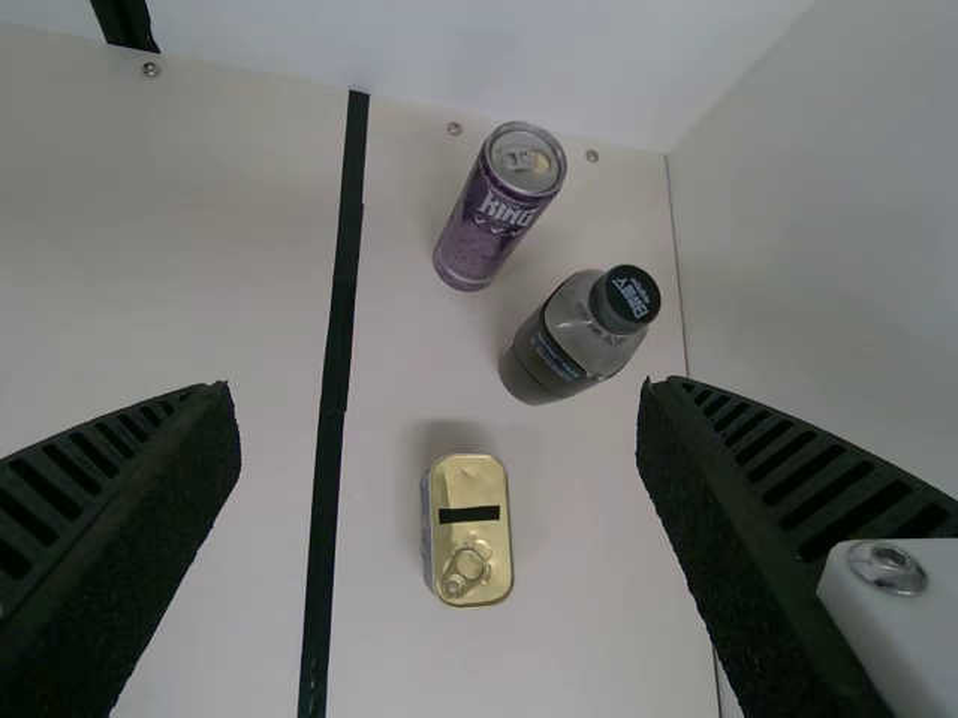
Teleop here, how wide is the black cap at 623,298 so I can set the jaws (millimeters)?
~41 mm.

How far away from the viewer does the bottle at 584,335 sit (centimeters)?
~36.7 cm.

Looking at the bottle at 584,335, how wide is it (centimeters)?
~6.4 cm.

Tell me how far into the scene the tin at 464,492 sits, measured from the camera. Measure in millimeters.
~404 mm.

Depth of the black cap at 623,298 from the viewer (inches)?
~13.5 in.

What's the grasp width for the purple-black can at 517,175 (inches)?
~2.0 in.

